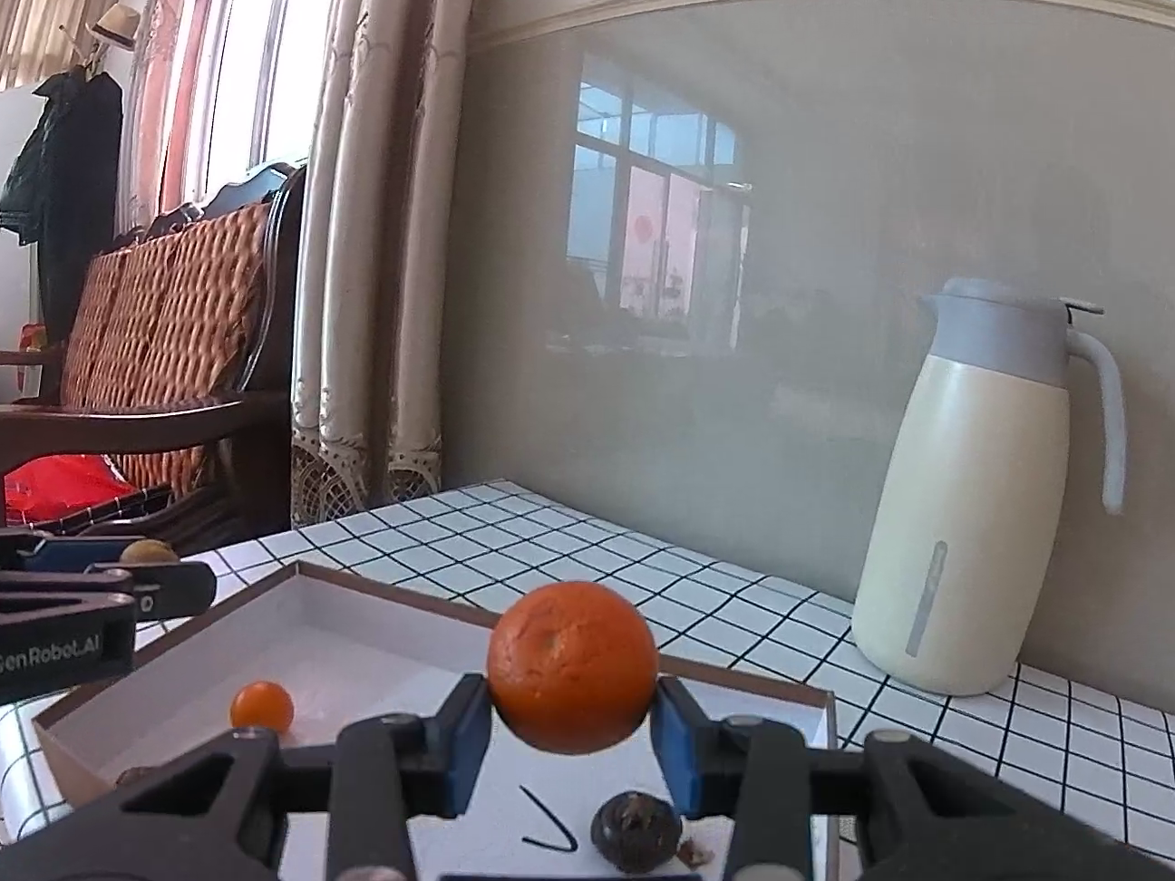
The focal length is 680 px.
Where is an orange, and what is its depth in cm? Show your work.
Pixel: (570, 653)
Edge pixels: (572, 582), (572, 753)
Apparent span = 753 - 582 = 171 px
Real span ~ 3.7 cm
Distance from the camera = focal length * real span / apparent span = 680 * 3.7 / 171 = 14.7 cm
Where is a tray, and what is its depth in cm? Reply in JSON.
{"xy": [354, 649], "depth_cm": 39.9}
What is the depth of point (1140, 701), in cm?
39.1
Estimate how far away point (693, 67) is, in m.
0.533
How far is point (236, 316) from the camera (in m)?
0.833
